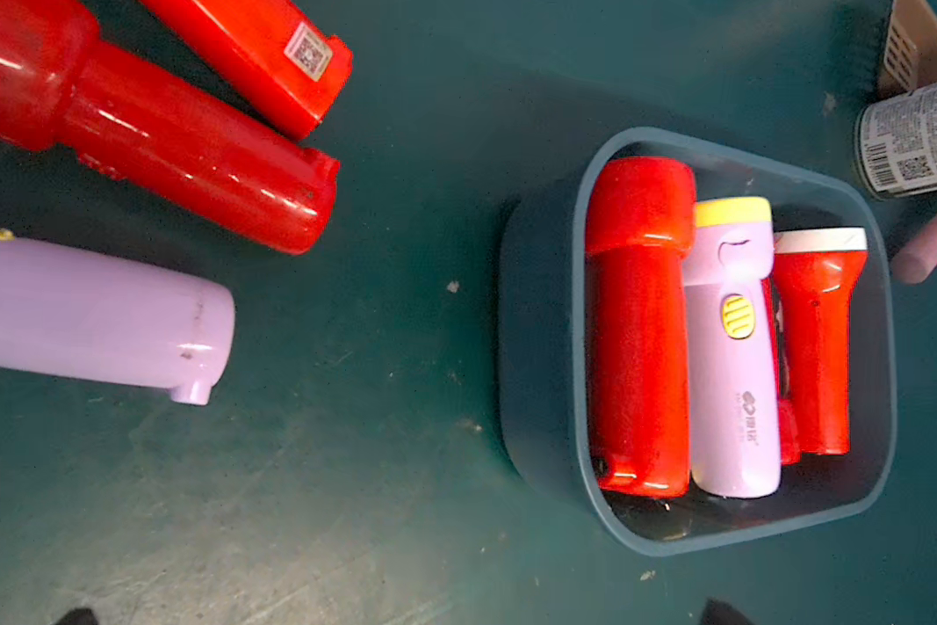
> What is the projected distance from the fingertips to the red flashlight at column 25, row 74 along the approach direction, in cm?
10.3 centimeters
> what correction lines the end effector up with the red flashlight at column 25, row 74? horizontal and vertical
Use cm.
10.2 centimeters left, 5.9 centimeters up
